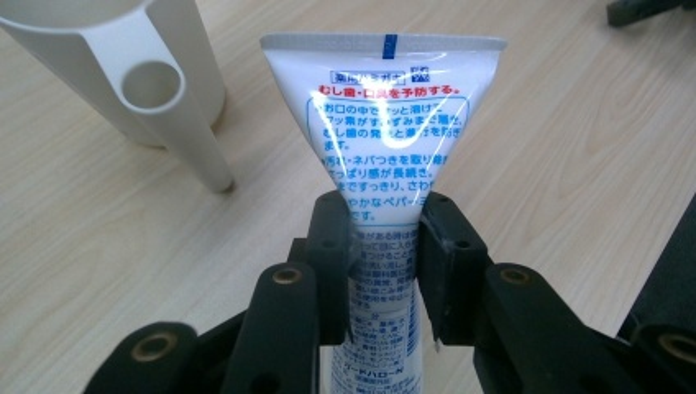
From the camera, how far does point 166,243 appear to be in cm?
20.2

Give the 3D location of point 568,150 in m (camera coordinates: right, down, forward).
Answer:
(0.156, -0.033, 0.250)

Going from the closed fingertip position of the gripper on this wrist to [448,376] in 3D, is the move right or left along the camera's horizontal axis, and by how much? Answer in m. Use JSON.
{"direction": "right", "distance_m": 0.046}

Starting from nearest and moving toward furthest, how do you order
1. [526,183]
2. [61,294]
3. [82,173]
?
[61,294] → [82,173] → [526,183]

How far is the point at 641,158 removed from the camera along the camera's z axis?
25.4 cm

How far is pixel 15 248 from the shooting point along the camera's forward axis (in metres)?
0.19

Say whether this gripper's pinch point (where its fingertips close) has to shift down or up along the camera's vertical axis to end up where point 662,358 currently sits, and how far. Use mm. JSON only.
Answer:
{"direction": "down", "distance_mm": 18}

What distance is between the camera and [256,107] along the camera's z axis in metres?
0.23

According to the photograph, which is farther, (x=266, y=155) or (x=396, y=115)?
(x=266, y=155)

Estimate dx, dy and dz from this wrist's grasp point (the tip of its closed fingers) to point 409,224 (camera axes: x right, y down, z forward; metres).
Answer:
(0.006, -0.001, -0.022)

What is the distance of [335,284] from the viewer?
0.08 metres

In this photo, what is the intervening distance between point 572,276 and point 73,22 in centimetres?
31.1

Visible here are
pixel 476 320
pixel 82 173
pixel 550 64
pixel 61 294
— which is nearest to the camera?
pixel 476 320

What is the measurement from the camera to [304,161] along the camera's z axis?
225mm

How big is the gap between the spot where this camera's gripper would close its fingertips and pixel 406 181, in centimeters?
2.8

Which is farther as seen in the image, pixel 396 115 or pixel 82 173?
pixel 82 173

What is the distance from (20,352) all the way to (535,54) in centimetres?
37.4

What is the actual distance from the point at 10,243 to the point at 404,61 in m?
0.23

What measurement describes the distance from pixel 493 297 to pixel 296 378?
4.0 centimetres

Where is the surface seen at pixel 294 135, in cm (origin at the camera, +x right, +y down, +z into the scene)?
(-3.5, -4.0, 23.0)

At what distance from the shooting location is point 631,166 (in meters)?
0.25

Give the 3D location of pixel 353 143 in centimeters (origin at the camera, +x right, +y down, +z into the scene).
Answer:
(0.1, -1.3, 8.7)

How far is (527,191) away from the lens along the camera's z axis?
0.24 meters

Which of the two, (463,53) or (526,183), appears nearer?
(463,53)

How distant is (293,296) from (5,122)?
0.836ft

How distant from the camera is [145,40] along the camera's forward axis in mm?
125
